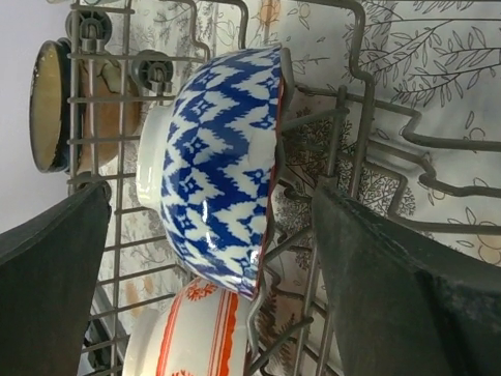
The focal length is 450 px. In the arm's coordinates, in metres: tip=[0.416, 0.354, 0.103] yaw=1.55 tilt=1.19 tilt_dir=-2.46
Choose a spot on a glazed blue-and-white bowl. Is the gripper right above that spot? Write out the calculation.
Glazed blue-and-white bowl: at (214, 148)
Going straight down, the gripper lands at: (242, 186)
Offset right in the picture ≈ -0.010 m
Offset up in the picture ≈ 0.013 m
Picture right, in the arm's axes = (cos(yaw), sin(yaw)) = (cos(1.55), sin(1.55)) = (0.021, 1.000)
Picture up, in the arm's axes = (-sin(yaw), cos(yaw)) = (-1.000, 0.021)
Move = offset right * picture right + offset up * picture up = -0.010 * (0.021, 1.000) + 0.013 * (-1.000, 0.021) = (-0.013, -0.010) m
New position = tip + move = (0.416, 0.354) + (-0.013, -0.010) = (0.403, 0.344) m
Length of the move = sqrt((-0.013)^2 + (-0.010)^2) = 0.016 m
Lined up (within 0.02 m)? 0.016 < 0.02, so yes
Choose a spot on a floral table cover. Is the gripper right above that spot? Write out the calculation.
Floral table cover: at (473, 62)
Going straight down, the gripper lands at: (242, 186)
Offset right in the picture ≈ 0.033 m
Offset up in the picture ≈ 0.044 m
Picture right, in the arm's axes = (cos(yaw), sin(yaw)) = (cos(1.55), sin(1.55)) = (0.021, 1.000)
Picture up, in the arm's axes = (-sin(yaw), cos(yaw)) = (-1.000, 0.021)
Move = offset right * picture right + offset up * picture up = 0.033 * (0.021, 1.000) + 0.044 * (-1.000, 0.021) = (-0.043, 0.034) m
New position = tip + move = (0.416, 0.354) + (-0.043, 0.034) = (0.373, 0.388) m
Length of the move = sqrt((-0.043)^2 + 0.034^2) = 0.055 m
Lined up (within 0.02 m)? 0.055 >= 0.02, so no
